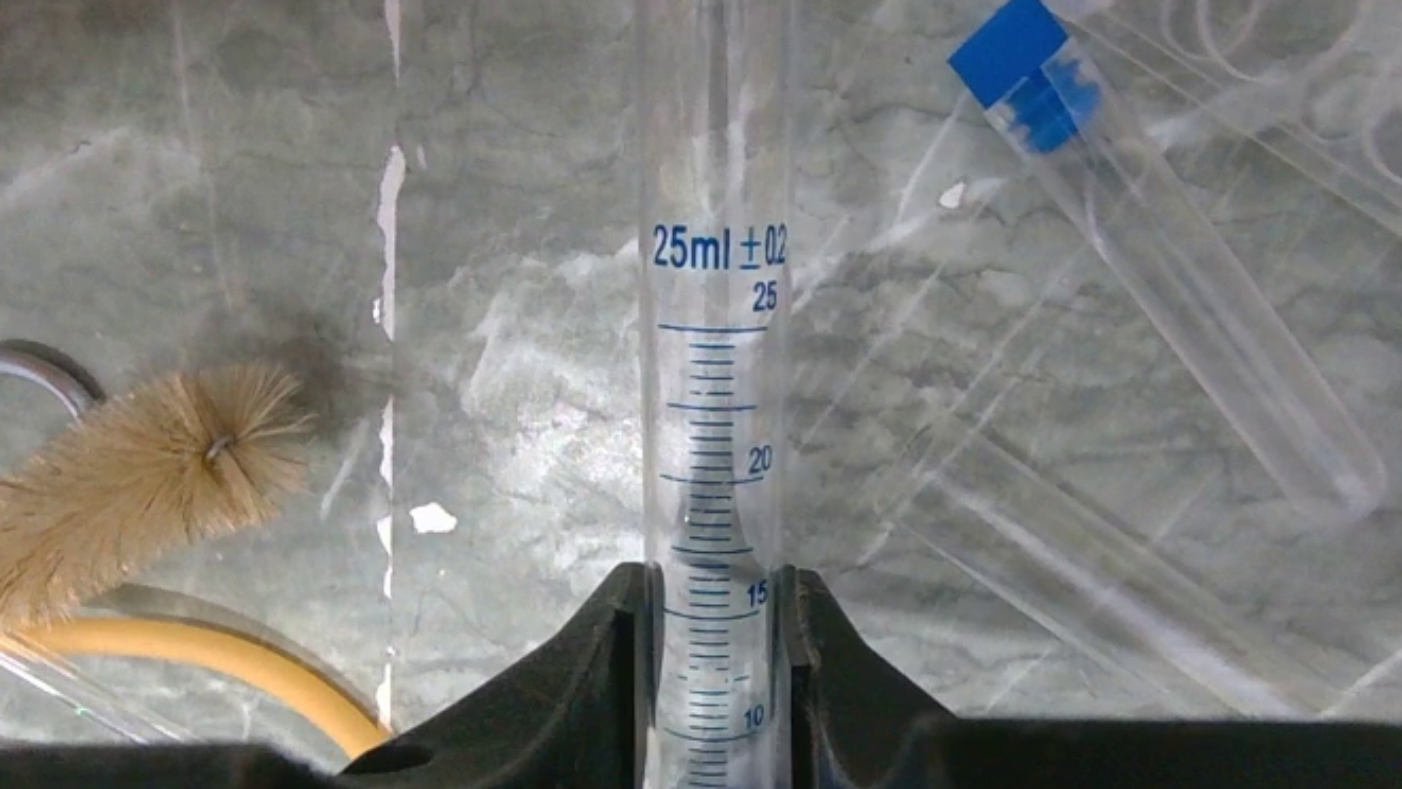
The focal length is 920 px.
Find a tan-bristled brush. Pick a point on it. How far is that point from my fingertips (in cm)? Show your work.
Where the fingertips would meet: pixel (723, 593), depth ≈ 14.9 cm
Tan-bristled brush: pixel (170, 471), depth ≈ 14.6 cm
Ahead = object depth − fingertip depth = 14.6 − 14.9 = -0.3 cm
Right of the fingertips ≈ -8.8 cm
Down from the fingertips ≈ -2.0 cm
Distance = √(ahead² + right² + down²) = √((-0.3)² + (-8.8)² + (-2.0)²) = 9.0 cm
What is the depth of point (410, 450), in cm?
16.1
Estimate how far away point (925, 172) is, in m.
0.127
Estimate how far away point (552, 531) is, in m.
0.162
